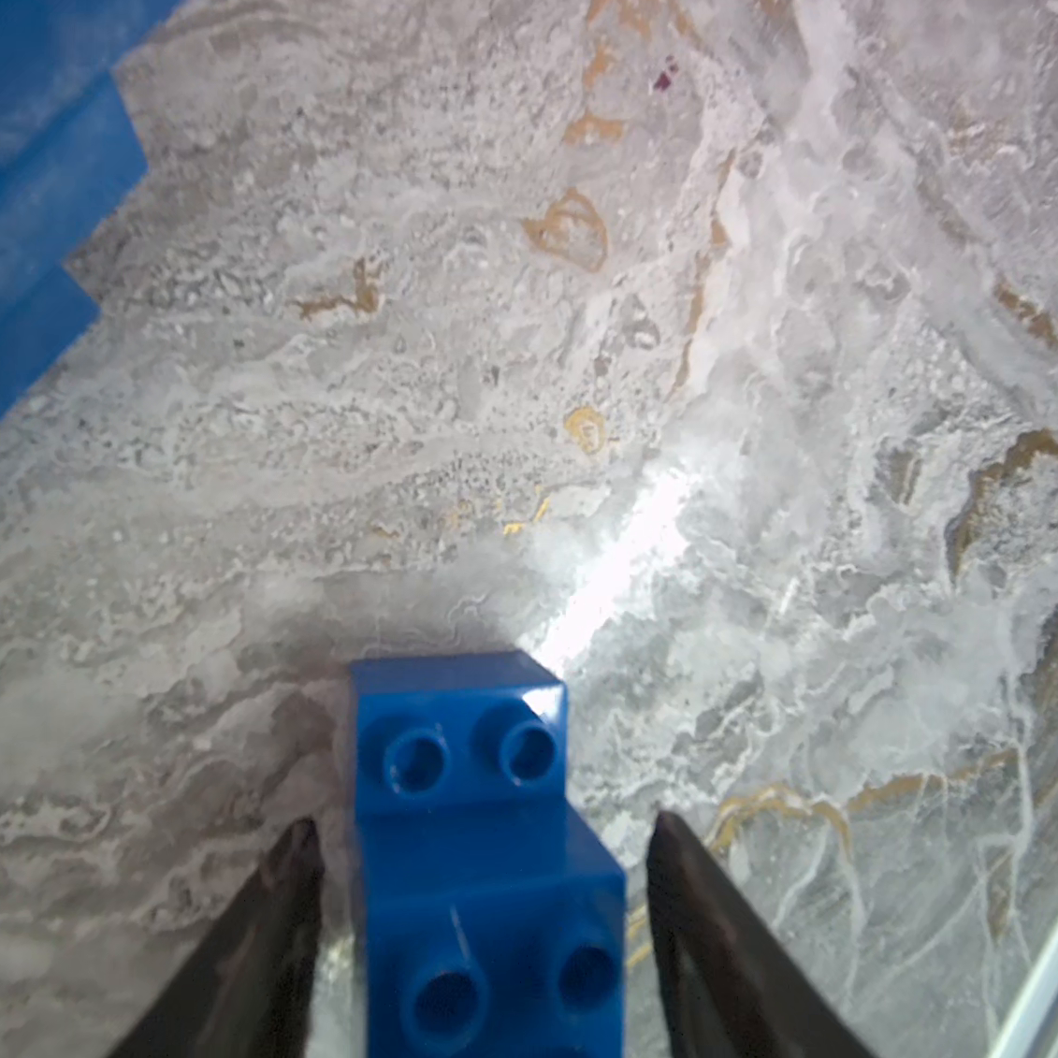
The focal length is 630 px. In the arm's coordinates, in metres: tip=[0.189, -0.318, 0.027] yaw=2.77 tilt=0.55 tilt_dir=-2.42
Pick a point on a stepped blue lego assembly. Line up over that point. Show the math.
Stepped blue lego assembly: at (491, 875)
Going straight down, the gripper lands at: (489, 845)
Error right in the image ≈ -0.005 m
Error up in the image ≈ 0.007 m (measured in the arm's xy plane; from this camera angle, the point appears below the landing spot)
Image right, in the arm's axes = (cos(yaw), sin(yaw)) = (cos(2.77), sin(2.77)) = (-0.932, 0.363)
Image up, in the arm's axes = (-sin(yaw), cos(yaw)) = (-0.363, -0.932)
Move = error right × image right + error up × image up = -0.005 × (-0.932, 0.363) + 0.007 × (-0.363, -0.932) = (0.002, -0.008) m
Target = tip + move = (0.189, -0.318) + (0.002, -0.008) = (0.191, -0.326) m
Distance to move = √(0.002² + (-0.008)²) = 0.008 m
Lined up already (within 0.02 m)? 0.008 < 0.02, so yes
